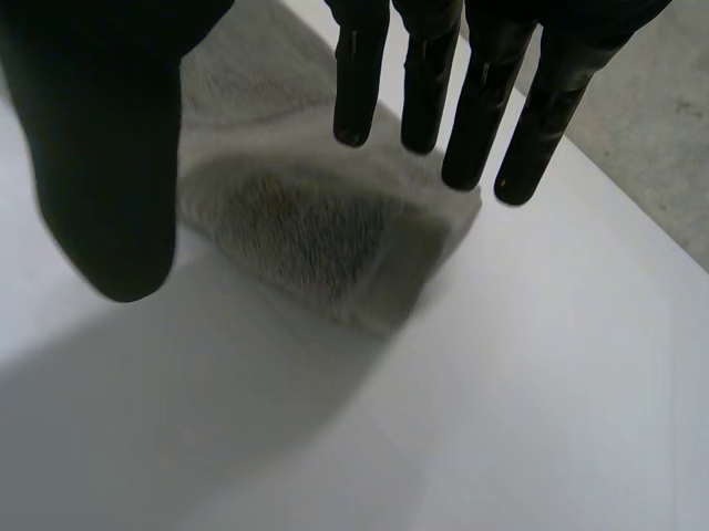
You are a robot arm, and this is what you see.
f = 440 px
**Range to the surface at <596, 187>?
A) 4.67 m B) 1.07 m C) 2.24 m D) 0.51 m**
D

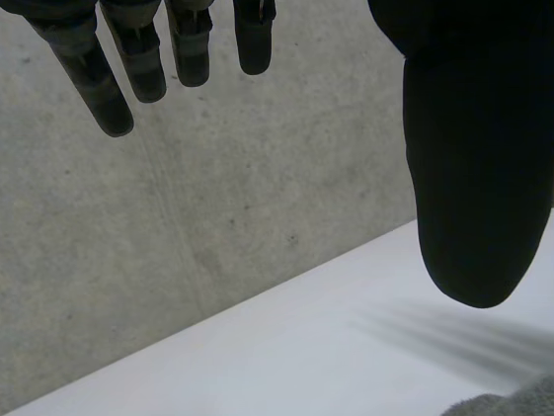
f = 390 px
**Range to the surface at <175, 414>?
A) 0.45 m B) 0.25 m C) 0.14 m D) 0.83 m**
A

